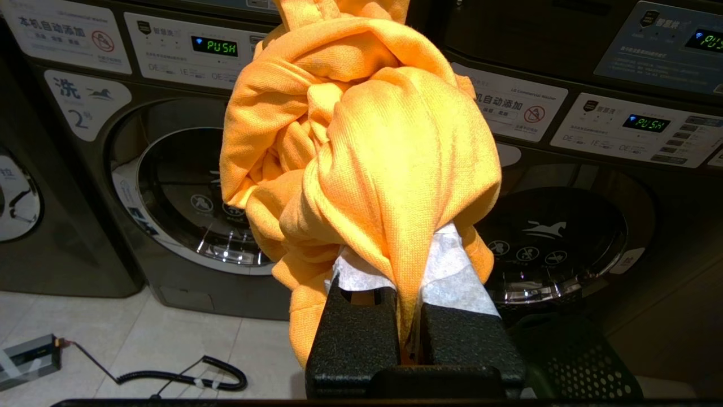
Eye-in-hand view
Q1. Tell me the distance between the camera and the spot at (29, 278).
A: 61.5 inches B: 31.0 inches C: 22.0 inches D: 43.7 inches
A1. D

Q2. Estimate the camera's range to the spot at (162, 55).
A: 12.3 inches B: 23.0 inches C: 6.5 inches D: 3.5 inches
A2. B

Q3. Can you tell how far the spot at (482, 91) is from the camera?
A: 13.0 inches B: 23.5 inches
A3. B

Q4. Range to the spot at (570, 119)?
A: 24.1 inches B: 17.2 inches
A4. A

